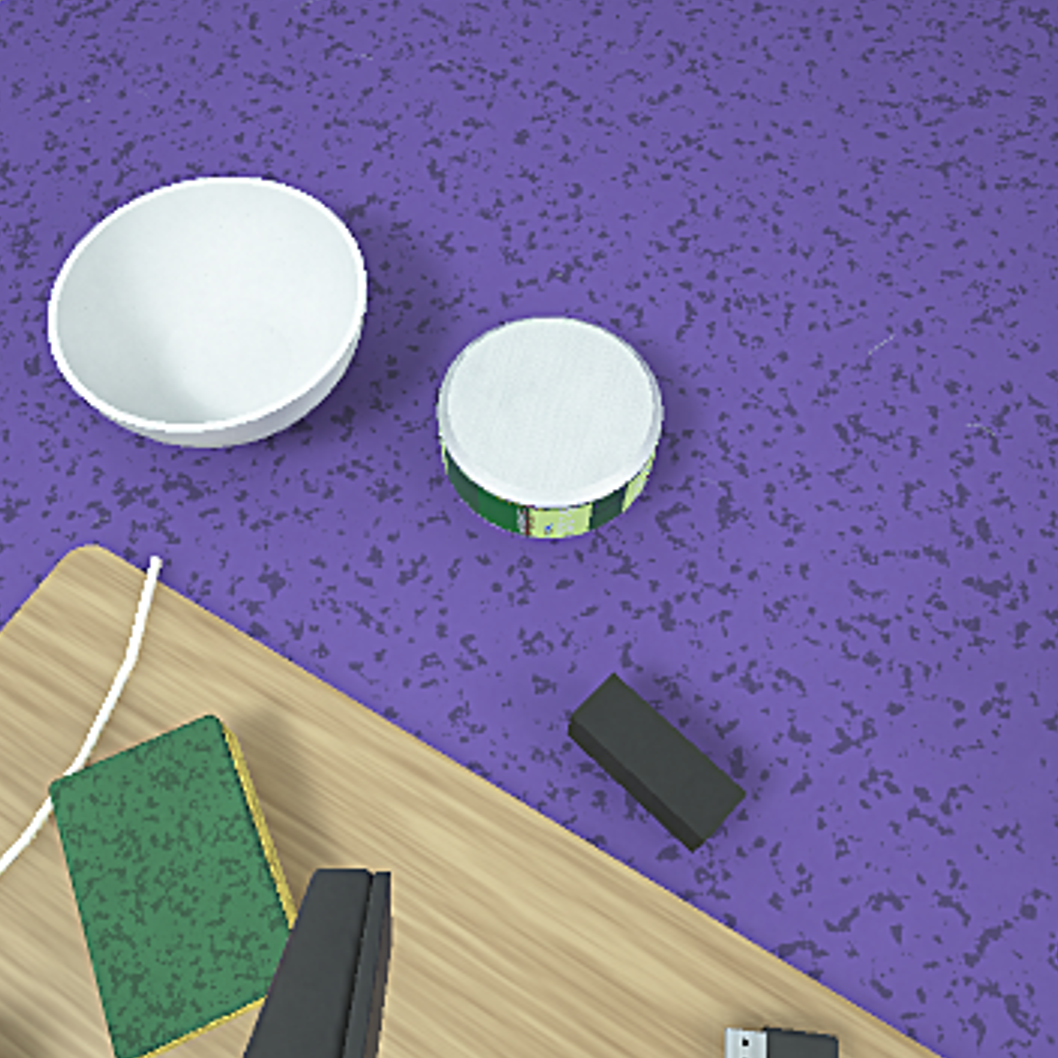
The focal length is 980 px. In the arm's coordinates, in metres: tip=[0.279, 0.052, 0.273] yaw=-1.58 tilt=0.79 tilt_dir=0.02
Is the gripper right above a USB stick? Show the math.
USB stick: pixel (779, 1047)
Going straight down, the gripper lands at: (578, 971)
Error right in the picture ≈ 0.059 m
Error up in the picture ≈ -0.019 m
Picture right, in the arm's axes = (cos(yaw), sin(yaw)) = (cos(-1.58), sin(-1.58)) = (-0.009, -1.000)
Picture up, in the arm's axes = (-sin(yaw), cos(yaw)) = (1.000, -0.009)
Move = error right × picture right + error up × picture up = 0.059 × (-0.009, -1.000) + (-0.019) × (1.000, -0.009) = (-0.020, -0.059) m
Goal = tip + move = (0.279, 0.052) + (-0.020, -0.059) = (0.259, -0.007) m
Length of the move = √((-0.020)² + (-0.059)²) = 0.062 m
Lined up (within 0.02 m)? 0.062 ≥ 0.02, so no
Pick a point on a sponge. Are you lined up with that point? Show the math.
Sponge: pixel (172, 885)
Going straight down, the gripper lands at: (578, 971)
Error right in the picture ≈ -0.125 m
Error up in the picture ≈ 0.022 m
Picture right, in the arm's axes = (cos(yaw), sin(yaw)) = (cos(-1.58), sin(-1.58)) = (-0.009, -1.000)
Picture up, in the arm's axes = (-sin(yaw), cos(yaw)) = (1.000, -0.009)
Move = error right × picture right + error up × picture up = -0.125 × (-0.009, -1.000) + 0.022 × (1.000, -0.009) = (0.023, 0.125) m
Goal = tip + move = (0.279, 0.052) + (0.023, 0.125) = (0.302, 0.177) m
Length of the move = √(0.023² + 0.125²) = 0.127 m
Lined up (within 0.02 m)? 0.127 ≥ 0.02, so no
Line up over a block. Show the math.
Block: pixel (653, 761)
Going straight down, the gripper lands at: (578, 971)
Error right in the picture ≈ 0.024 m
Error up in the picture ≈ 0.062 m
Picture right, in the arm's axes = (cos(yaw), sin(yaw)) = (cos(-1.58), sin(-1.58)) = (-0.009, -1.000)
Picture up, in the arm's axes = (-sin(yaw), cos(yaw)) = (1.000, -0.009)
Move = error right × picture right + error up × picture up = 0.024 × (-0.009, -1.000) + 0.062 × (1.000, -0.009) = (0.062, -0.025) m
Goal = tip + move = (0.279, 0.052) + (0.062, -0.025) = (0.341, 0.027) m
Length of the move = √(0.062² + (-0.025)²) = 0.067 m
Lined up to begin with (within 0.02 m)? 0.067 ≥ 0.02, so no
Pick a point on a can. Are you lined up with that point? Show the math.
Can: pixel (548, 425)
Going straight down, the gripper lands at: (578, 971)
Error right in the picture ≈ -0.009 m
Error up in the picture ≈ 0.184 m
Picture right, in the arm's axes = (cos(yaw), sin(yaw)) = (cos(-1.58), sin(-1.58)) = (-0.009, -1.000)
Picture up, in the arm's axes = (-sin(yaw), cos(yaw)) = (1.000, -0.009)
Move = error right × picture right + error up × picture up = -0.009 × (-0.009, -1.000) + 0.184 × (1.000, -0.009) = (0.184, 0.007) m
Goal = tip + move = (0.279, 0.052) + (0.184, 0.007) = (0.463, 0.059) m
Length of the move = √(0.184² + 0.007²) = 0.184 m
Lined up (within 0.02 m)? 0.184 ≥ 0.02, so no
